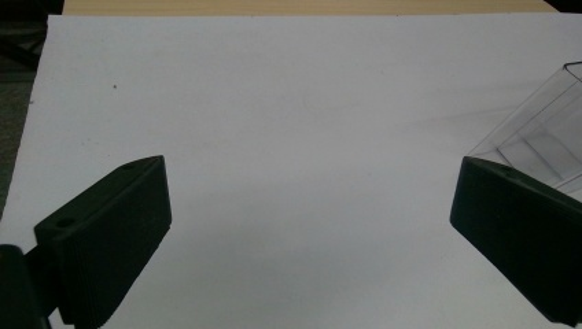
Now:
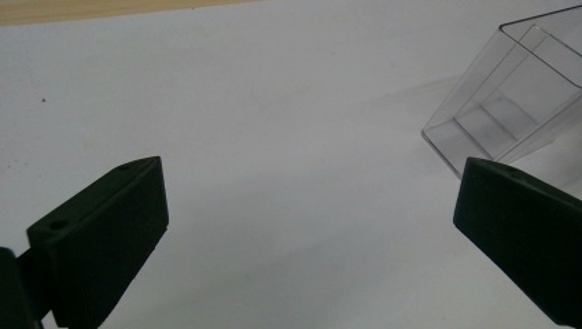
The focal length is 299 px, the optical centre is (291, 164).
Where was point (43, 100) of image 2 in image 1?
[114, 87]
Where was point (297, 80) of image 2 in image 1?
[345, 94]
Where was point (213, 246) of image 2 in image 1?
[261, 240]
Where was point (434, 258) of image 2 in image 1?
[468, 280]
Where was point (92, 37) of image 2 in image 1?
[159, 34]
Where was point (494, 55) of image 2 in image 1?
[550, 93]
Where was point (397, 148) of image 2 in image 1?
[437, 171]
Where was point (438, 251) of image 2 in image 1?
[472, 274]
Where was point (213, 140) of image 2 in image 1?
[265, 142]
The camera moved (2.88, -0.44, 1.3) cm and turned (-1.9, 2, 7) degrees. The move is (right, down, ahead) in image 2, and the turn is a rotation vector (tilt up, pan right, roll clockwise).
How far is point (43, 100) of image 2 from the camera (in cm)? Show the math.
Same point in image 1: (114, 87)
Lens distortion: small
Without the rotation = (114, 87) rotated by (1.9, -2, -7) degrees = (89, 98)
Disparity in x = 89 − 43 = 46 px
Pixels from centre = 89 − 291 = -202 px
Depth = (focal length × move right − pixels from centre × move ahead) / disparity = (299 × 2.88 − (-202) × 1.3) / 46 = (861.12 − (-262.6)) / 46 = 1123.72 / 46 = 24.4 cm
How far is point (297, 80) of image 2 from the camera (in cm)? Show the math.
Same point in image 1: (345, 94)
Lens distortion: small
Without the rotation = (345, 94) rotated by (1.9, -2, -7) degrees = (325, 78)
Disparity in x = 325 − 297 = 28 px
Pixels from centre = 325 − 291 = 34 px
Depth = (focal length × move right − pixels from centre × move ahead) / disparity = (299 × 2.88 − 34 × 1.3) / 28 = (861.12 − 44.2) / 28 = 816.92 / 28 = 29.2 cm
